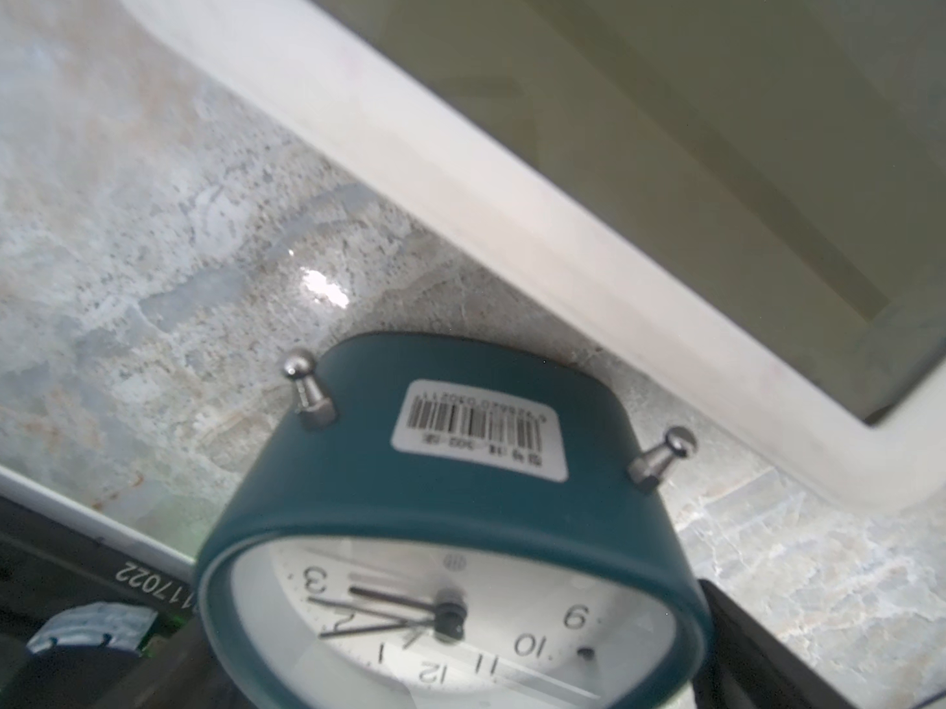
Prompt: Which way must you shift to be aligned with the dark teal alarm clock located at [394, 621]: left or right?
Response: Left

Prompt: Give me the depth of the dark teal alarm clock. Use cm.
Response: 8.7 cm

